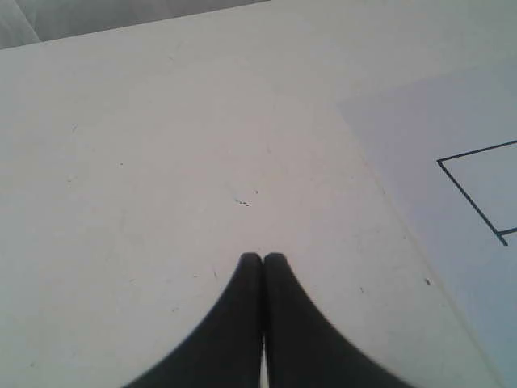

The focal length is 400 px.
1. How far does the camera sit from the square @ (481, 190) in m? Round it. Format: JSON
{"value_m": 0.30}
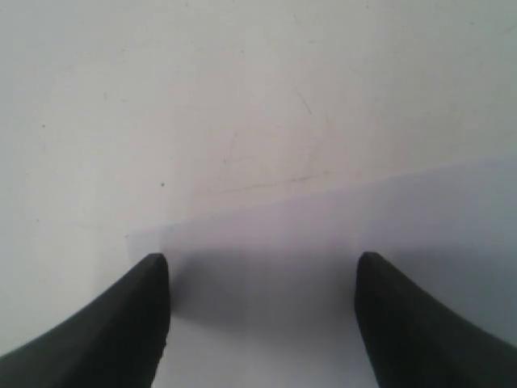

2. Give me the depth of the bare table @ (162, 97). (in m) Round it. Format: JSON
{"value_m": 0.13}
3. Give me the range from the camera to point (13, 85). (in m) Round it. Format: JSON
{"value_m": 0.13}
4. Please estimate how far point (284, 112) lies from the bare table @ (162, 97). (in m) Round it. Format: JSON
{"value_m": 0.04}
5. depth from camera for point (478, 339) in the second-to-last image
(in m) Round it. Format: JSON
{"value_m": 0.22}
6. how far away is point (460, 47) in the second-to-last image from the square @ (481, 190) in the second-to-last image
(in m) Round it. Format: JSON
{"value_m": 0.23}
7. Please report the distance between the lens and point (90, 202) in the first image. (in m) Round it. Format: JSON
{"value_m": 0.36}
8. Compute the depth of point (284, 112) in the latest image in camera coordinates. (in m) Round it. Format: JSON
{"value_m": 0.13}
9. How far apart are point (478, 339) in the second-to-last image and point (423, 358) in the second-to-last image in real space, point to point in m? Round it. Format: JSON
{"value_m": 0.03}
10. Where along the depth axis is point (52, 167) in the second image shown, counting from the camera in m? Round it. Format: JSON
{"value_m": 0.13}
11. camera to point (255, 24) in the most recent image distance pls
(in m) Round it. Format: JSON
{"value_m": 0.13}
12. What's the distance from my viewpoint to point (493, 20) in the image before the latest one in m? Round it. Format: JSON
{"value_m": 0.49}
